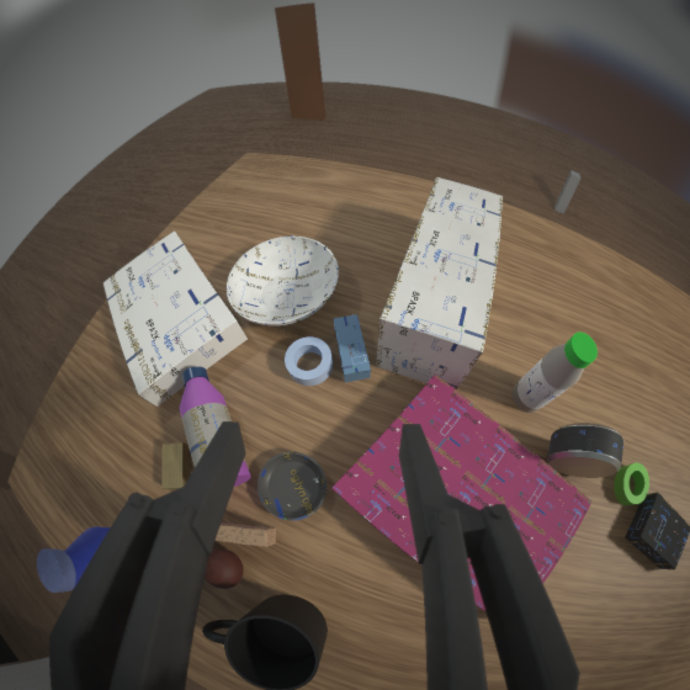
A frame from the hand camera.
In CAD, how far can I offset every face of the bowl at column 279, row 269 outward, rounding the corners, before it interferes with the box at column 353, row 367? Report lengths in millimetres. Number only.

19

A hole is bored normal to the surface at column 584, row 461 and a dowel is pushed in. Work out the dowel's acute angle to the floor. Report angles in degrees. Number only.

2

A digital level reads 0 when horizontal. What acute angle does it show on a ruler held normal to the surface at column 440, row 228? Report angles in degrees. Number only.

90

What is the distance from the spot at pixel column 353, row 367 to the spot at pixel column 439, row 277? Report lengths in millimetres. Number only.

128

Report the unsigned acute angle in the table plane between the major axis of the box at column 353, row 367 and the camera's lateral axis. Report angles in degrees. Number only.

80

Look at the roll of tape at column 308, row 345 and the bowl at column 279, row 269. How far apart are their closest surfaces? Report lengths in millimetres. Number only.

20

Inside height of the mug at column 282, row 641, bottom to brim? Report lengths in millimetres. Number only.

70

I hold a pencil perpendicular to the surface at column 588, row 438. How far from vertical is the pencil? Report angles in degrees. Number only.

34

